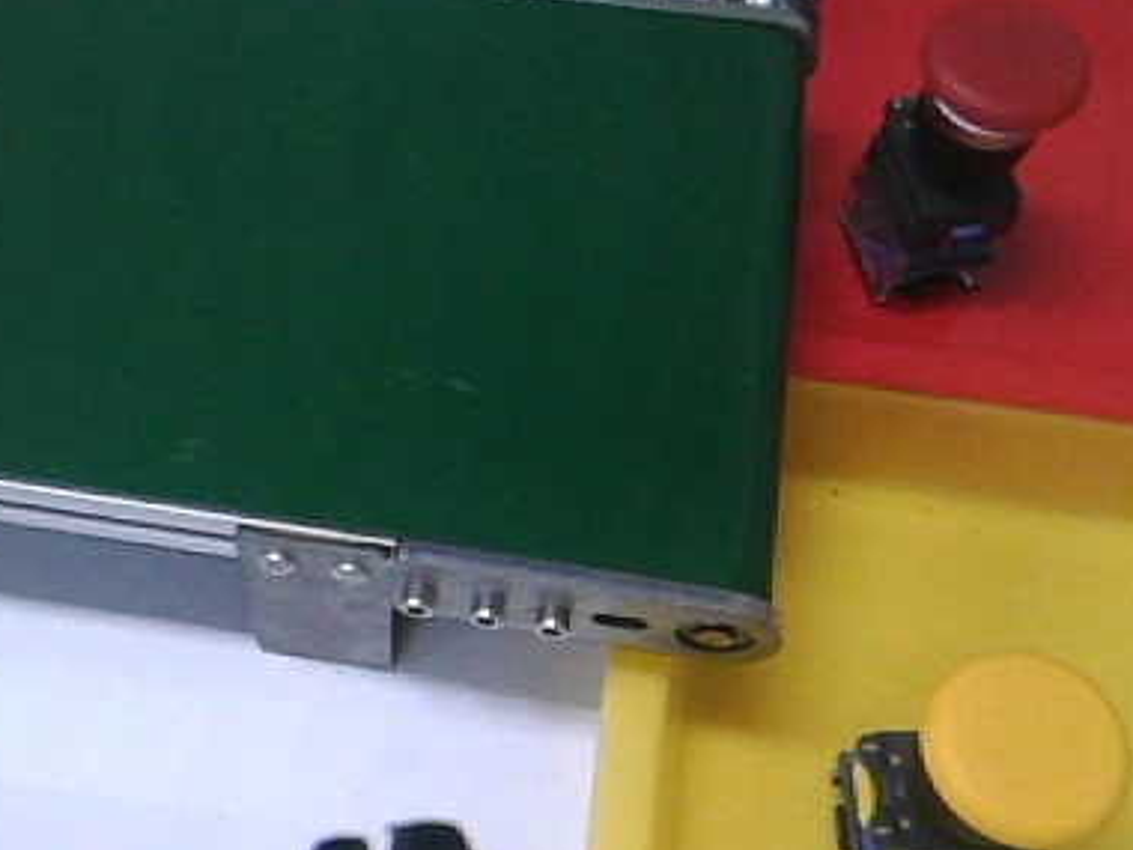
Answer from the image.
the yellow-capped button @ x=1024, y=744 breadth - 1.4 inches
